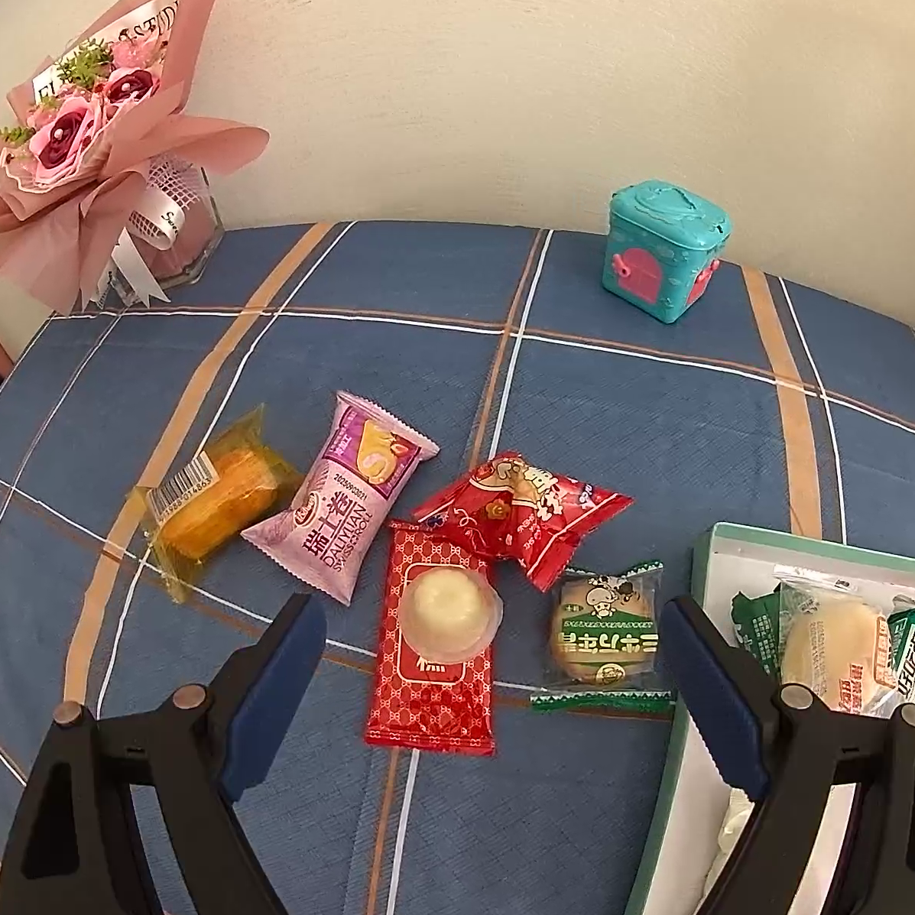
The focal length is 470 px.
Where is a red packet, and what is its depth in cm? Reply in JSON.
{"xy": [530, 516], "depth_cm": 19.9}
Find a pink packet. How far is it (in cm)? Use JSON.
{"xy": [319, 540], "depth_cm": 21.8}
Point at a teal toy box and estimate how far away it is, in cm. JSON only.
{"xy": [666, 236], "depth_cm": 27.5}
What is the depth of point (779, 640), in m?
0.187
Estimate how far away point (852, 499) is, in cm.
25.2
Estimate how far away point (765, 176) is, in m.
0.325
